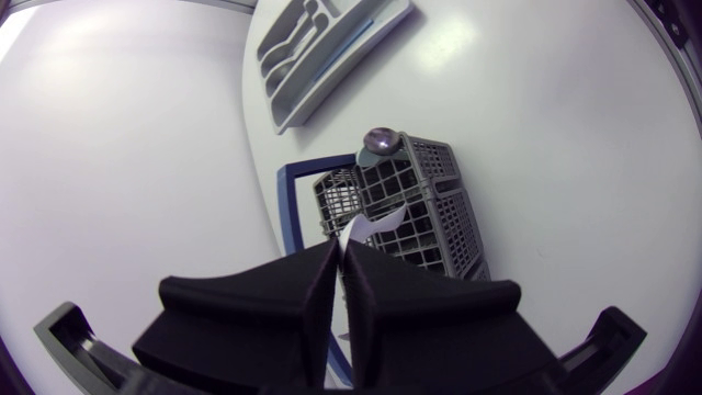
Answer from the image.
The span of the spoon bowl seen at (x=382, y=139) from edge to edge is 3.4 cm.
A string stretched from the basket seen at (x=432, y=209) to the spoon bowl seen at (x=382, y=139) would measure 7.5 cm.
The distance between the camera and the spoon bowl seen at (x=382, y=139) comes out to 21.8 cm.
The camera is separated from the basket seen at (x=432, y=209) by 20.1 cm.
